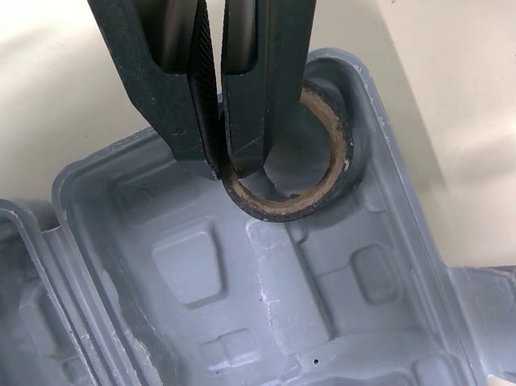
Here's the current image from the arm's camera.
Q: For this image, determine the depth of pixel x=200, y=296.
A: About 129 mm.
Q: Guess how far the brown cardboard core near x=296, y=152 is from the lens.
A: About 112 mm.
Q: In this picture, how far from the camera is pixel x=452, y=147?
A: About 115 mm.
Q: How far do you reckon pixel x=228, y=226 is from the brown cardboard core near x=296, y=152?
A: About 39 mm.
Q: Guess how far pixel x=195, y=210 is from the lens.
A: About 126 mm.
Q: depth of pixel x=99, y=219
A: About 127 mm.
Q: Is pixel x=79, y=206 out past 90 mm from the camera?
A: Yes.
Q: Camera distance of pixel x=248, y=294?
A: About 128 mm.
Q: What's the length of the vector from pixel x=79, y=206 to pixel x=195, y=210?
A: About 45 mm.
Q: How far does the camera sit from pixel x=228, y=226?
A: About 124 mm.
